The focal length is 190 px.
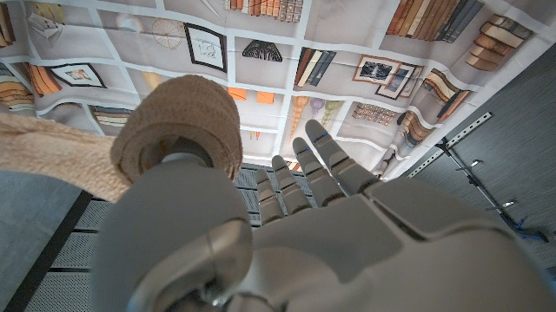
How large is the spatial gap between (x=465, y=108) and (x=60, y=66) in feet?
4.136

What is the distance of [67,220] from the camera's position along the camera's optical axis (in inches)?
47.19

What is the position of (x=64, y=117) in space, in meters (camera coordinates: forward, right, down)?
(0.721, -0.778, -0.148)

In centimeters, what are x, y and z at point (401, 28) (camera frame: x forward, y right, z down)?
(50.3, 33.3, -31.7)

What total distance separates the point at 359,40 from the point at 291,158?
470 mm

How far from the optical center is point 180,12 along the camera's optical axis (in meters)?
0.483

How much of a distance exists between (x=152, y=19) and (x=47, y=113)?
1.919 feet

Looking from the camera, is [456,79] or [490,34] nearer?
[490,34]

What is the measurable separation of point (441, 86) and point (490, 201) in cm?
120.3

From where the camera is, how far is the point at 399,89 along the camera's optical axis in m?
0.614

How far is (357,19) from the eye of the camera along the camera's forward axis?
1.606 ft

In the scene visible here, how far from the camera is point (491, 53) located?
51.4 centimetres

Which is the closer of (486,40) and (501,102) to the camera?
(486,40)

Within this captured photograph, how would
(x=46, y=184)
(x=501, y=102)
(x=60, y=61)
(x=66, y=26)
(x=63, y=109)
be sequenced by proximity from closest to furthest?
(x=66, y=26)
(x=60, y=61)
(x=63, y=109)
(x=46, y=184)
(x=501, y=102)

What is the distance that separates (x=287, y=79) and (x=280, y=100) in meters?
0.072

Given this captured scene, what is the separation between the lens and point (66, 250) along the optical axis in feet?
3.658

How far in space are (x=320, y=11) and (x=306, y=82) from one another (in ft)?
0.568

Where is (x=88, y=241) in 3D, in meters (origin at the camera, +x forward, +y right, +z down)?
(1.163, -1.115, 0.448)

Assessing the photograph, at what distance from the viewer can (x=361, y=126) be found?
28.71 inches

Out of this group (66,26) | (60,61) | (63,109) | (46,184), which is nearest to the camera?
(66,26)

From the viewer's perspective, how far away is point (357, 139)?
2.553 feet

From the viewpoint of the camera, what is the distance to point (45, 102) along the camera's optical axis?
641mm
